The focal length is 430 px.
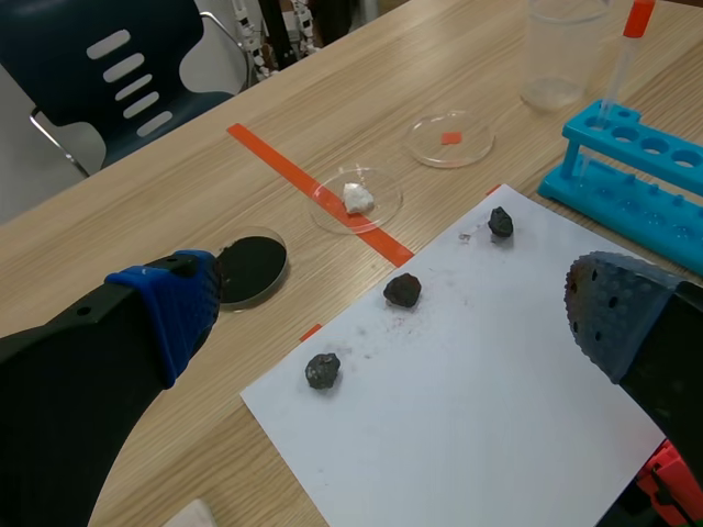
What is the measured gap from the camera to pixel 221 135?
21.15 inches

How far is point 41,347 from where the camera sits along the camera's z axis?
2.37 inches

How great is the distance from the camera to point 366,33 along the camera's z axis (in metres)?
0.645

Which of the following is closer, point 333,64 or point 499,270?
point 499,270

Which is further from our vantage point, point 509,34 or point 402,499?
point 509,34

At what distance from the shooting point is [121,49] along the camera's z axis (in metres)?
0.990

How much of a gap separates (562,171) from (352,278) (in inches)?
8.08

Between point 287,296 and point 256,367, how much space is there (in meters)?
0.066

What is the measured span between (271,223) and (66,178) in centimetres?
86.4

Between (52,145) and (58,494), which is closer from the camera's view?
(58,494)

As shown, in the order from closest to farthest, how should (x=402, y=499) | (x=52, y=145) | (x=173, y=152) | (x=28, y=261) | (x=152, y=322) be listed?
1. (x=152, y=322)
2. (x=402, y=499)
3. (x=28, y=261)
4. (x=173, y=152)
5. (x=52, y=145)

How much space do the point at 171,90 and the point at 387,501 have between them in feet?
3.950

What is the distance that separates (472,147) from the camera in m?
0.444

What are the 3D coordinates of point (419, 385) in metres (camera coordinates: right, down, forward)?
(0.044, 0.080, 0.300)

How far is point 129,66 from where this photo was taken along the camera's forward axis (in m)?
1.023

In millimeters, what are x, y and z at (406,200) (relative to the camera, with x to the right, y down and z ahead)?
(49, -68, 414)

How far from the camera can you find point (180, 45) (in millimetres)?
1099

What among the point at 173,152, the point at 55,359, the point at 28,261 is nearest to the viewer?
the point at 55,359

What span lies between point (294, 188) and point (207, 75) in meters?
1.004

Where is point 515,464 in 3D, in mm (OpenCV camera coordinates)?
(97, 117, 260)

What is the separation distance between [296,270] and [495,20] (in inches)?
19.28

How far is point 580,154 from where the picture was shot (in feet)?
1.206

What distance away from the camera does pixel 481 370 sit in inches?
11.78
